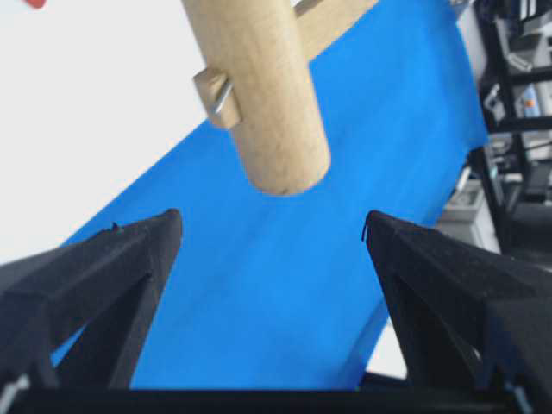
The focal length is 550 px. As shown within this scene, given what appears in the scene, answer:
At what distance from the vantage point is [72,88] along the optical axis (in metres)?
0.309

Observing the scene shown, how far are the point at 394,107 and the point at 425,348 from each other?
0.519 meters

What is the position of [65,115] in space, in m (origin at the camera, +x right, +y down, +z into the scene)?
(-0.113, -0.050, 0.306)

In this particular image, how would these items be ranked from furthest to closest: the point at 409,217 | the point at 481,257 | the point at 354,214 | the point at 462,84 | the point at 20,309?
the point at 462,84, the point at 409,217, the point at 354,214, the point at 481,257, the point at 20,309

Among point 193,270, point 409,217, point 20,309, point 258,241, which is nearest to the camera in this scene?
point 20,309

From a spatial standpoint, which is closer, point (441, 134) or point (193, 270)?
point (193, 270)

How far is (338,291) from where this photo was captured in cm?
52.5

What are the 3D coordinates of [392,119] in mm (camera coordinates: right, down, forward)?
(141, -95, 611)

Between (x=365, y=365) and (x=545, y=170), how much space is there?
1.829ft

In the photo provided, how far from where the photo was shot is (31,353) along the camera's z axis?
0.090m

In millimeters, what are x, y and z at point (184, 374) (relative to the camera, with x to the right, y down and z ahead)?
(-57, 117, 377)

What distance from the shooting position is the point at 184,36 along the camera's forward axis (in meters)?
0.375

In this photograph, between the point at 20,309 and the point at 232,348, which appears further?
the point at 232,348

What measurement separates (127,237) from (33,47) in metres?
0.200

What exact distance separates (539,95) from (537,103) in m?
0.024

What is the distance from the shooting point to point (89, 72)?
31.8 centimetres

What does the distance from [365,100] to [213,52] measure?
1.326 ft

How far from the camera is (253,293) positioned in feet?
1.417

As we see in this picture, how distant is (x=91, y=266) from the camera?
11.0cm

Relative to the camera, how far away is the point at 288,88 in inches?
7.63

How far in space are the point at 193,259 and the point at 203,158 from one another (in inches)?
2.83

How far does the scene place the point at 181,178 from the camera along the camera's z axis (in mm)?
376

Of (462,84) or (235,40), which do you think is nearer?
(235,40)
